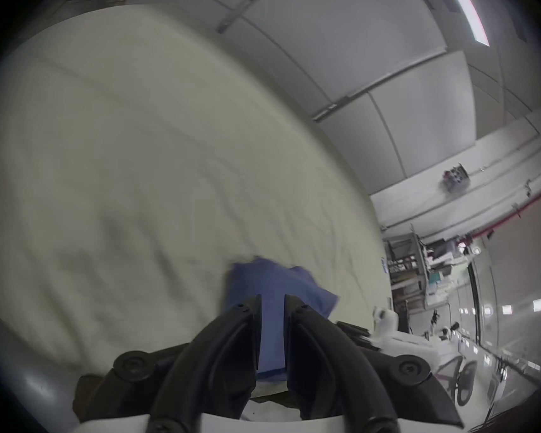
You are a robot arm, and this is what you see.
Let me know the depth of the point at (129, 213). In metres, please. Digits only.
0.18
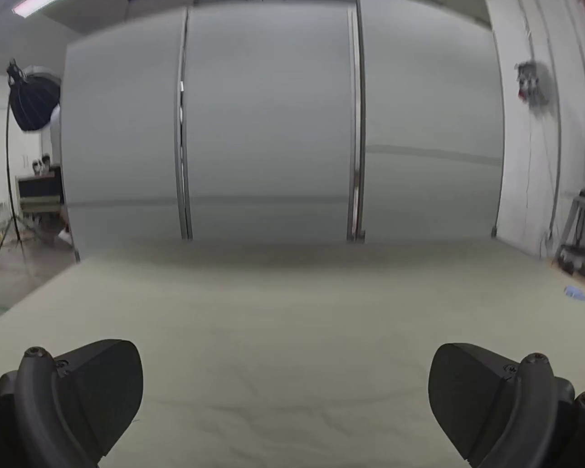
Let me know the depth of the point at (124, 98). In metres, please. Digits only.
1.19
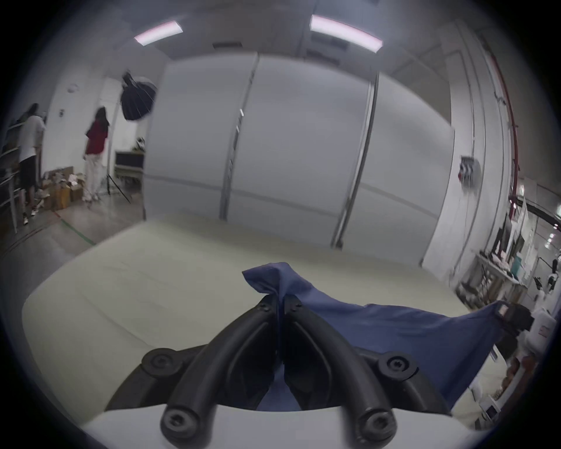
Let me know the depth of the point at (366, 243). In metres, please. Digits only.
1.40
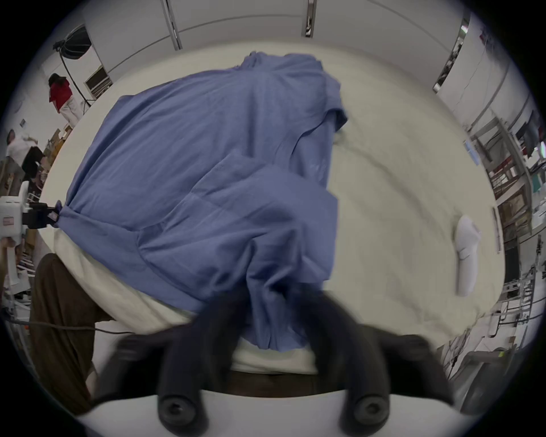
Let me know the depth of the point at (244, 86). In metres, please. Digits only.
0.22
